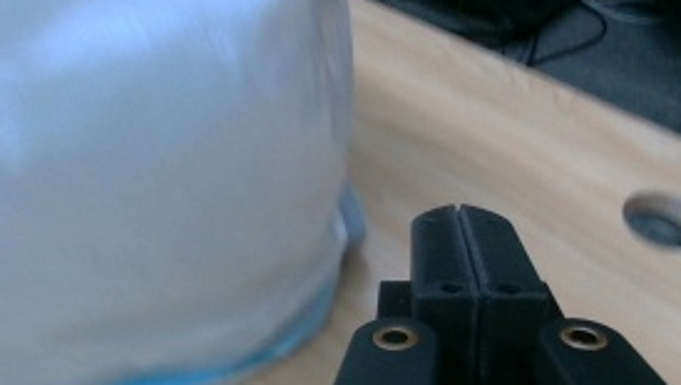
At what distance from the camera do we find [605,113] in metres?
0.387

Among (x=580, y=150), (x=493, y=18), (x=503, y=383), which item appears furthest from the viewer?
(x=493, y=18)

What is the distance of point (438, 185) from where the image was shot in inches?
13.69

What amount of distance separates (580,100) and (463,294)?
0.373 meters

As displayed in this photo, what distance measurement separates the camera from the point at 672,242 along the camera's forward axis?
0.982ft

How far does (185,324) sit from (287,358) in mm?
76

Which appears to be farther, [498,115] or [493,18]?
[493,18]

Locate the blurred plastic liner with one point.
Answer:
(100,180)

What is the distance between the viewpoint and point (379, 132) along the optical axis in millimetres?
391

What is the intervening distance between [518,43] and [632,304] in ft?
4.852

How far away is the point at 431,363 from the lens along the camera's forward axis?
0.066 meters

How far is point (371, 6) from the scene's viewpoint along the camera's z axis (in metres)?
0.530

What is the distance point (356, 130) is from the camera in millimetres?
394

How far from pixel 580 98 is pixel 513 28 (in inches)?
51.41

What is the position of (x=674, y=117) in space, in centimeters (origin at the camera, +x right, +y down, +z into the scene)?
(85.8, -19.4, 130.9)

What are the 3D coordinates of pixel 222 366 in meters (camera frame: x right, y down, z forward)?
(-0.052, 0.078, 0.243)

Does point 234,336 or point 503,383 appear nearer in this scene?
point 503,383

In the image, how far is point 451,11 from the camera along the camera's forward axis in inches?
63.99
